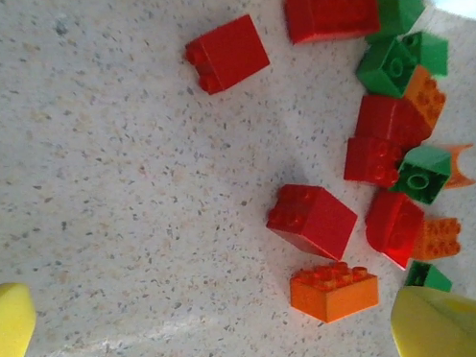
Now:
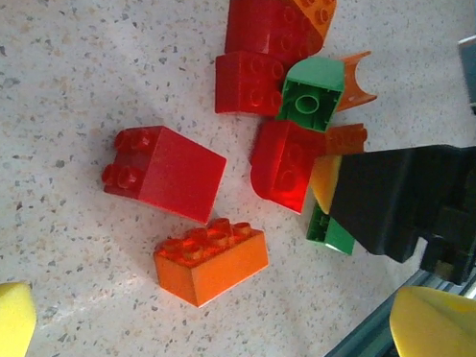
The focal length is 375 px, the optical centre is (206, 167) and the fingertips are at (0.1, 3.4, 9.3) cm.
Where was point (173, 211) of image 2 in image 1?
[321, 248]
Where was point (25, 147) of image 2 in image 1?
[227, 189]
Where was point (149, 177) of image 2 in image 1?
[309, 220]
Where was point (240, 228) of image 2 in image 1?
[358, 271]
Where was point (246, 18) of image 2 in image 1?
[374, 112]
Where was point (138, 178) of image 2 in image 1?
[301, 220]
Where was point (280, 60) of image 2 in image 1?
[399, 146]
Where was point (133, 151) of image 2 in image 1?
[296, 201]
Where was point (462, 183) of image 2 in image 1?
out of view
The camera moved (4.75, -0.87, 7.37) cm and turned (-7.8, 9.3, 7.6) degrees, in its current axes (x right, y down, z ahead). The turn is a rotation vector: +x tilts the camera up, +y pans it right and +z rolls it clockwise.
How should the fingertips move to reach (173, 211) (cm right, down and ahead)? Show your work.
In image 1: (321, 248)
Lens distortion: small
Without the rotation = (321, 248) rotated by (7.8, -9.3, -7.6) degrees = (262, 183)
Disparity in x = 262 - 173 = 89 px
Pixels from centre = 262 - 206 = 56 px
Depth = (focal length * move right - pixels from centre * move ahead) / disparity = (375 * 4.75 - 56 * 7.37) / 89 = (1781.25 - 412.72) / 89 = 1368.53 / 89 = 15.4 cm
Right of the camera = (x - centre x) * depth / focal length = (173 - 206) * 15.4 / 375 = -1.4 cm
Down from the camera = (y - centre y) * depth / focal length = (211 - 167) * 15.4 / 375 = 1.8 cm
From the fingertips = (right, down, depth) - fingertips = (-1.4, 1.8, 15.4) - (0.1, 3.4, 9.3) = (-1.5, -1.6, 6.1) cm
Is that point where the fingertips would close? no
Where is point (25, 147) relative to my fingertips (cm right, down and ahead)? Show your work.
In image 1: (227, 189)
Lens distortion: small
Without the rotation = (227, 189) rotated by (7.8, -9.3, -7.6) degrees = (165, 139)
Disparity in x = 165 - 25 = 140 px
Pixels from centre = 165 - 206 = -41 px
Depth = (focal length * move right - pixels from centre * move ahead) / disparity = (375 * 4.75 - (-41) * 7.37) / 140 = (1781.25 - (-302.17)) / 140 = 2083.42 / 140 = 14.9 cm
Right of the camera = (x - centre x) * depth / focal length = (25 - 206) * 14.9 / 375 = -7.2 cm
Down from the camera = (y - centre y) * depth / focal length = (147 - 167) * 14.9 / 375 = -0.8 cm
From the fingertips = (right, down, depth) - fingertips = (-7.2, -0.8, 14.9) - (0.1, 3.4, 9.3) = (-7.3, -4.2, 5.6) cm
Is that point where the fingertips would close? no
